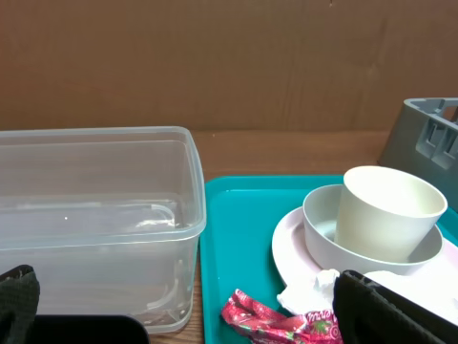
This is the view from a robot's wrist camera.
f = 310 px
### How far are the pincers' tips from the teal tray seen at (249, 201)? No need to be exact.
approximately 32 centimeters

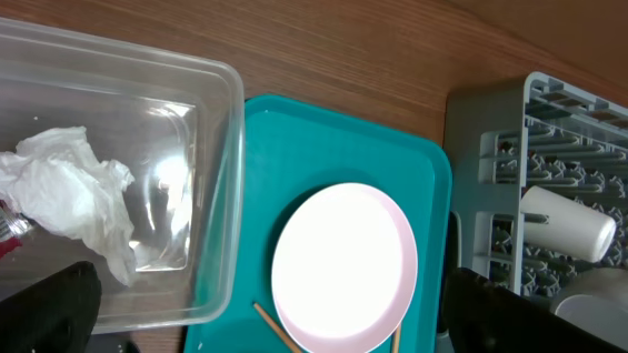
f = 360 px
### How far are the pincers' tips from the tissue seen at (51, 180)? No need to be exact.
approximately 23 centimeters

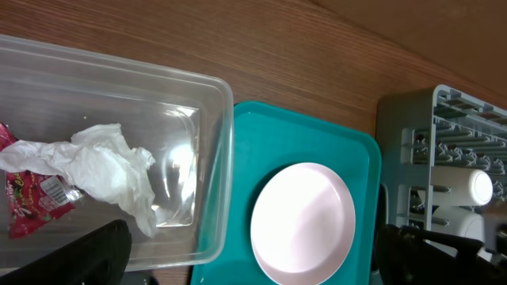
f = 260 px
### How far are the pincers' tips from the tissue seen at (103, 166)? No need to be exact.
approximately 23 centimeters

